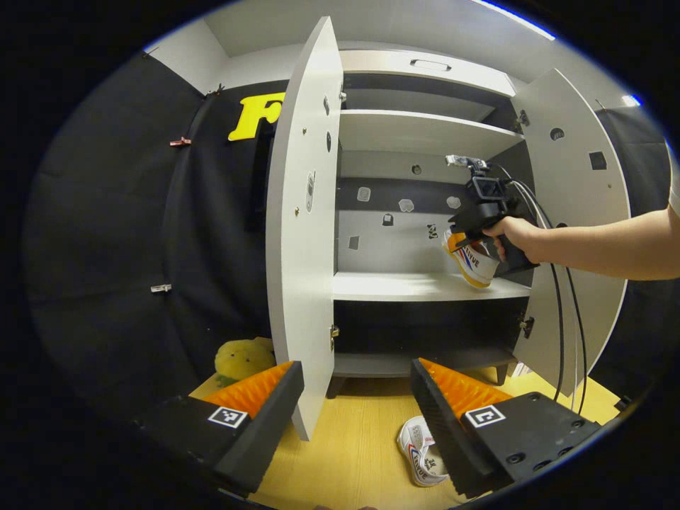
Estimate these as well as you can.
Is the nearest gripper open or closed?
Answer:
The nearest gripper is open.
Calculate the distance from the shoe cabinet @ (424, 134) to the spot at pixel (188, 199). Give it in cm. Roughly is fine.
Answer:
about 94 centimetres
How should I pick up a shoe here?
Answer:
Grip it gently by its side.
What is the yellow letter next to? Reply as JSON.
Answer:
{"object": "yellow letter F", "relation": "next to", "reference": "open cabinet door"}
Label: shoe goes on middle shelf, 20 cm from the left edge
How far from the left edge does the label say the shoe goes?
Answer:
The label says 20 cm from the left edge.
